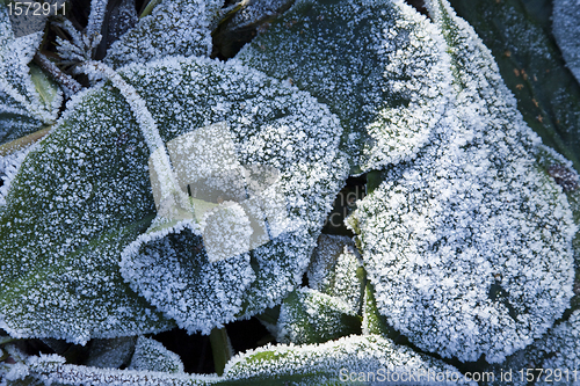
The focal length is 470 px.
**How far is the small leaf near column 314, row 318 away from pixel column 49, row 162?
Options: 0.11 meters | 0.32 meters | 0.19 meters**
0.11 meters

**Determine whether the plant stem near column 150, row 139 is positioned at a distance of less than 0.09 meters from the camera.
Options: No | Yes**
No

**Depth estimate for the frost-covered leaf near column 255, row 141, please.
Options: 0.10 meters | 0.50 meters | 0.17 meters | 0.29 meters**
0.17 meters

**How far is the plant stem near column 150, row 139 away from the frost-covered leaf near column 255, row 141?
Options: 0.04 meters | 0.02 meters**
0.04 meters

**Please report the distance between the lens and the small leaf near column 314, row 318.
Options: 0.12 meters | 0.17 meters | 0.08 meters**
0.17 meters

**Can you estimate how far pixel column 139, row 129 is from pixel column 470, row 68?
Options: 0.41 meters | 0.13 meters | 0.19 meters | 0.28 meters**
0.13 meters

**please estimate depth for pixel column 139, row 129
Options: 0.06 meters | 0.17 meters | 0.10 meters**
0.17 meters

